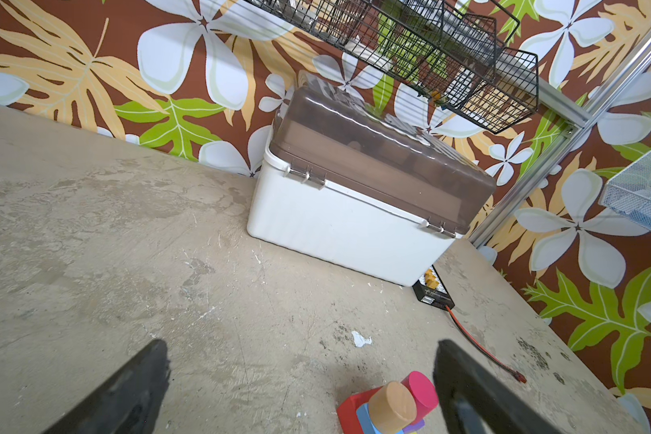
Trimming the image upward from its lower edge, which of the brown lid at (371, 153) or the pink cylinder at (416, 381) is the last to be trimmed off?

The brown lid.

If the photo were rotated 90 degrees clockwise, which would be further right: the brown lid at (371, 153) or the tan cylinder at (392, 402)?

The brown lid.

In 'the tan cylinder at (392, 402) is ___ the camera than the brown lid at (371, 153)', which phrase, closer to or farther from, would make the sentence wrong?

Farther from.

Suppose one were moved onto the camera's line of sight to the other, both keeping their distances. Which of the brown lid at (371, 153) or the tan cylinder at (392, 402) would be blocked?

The brown lid.

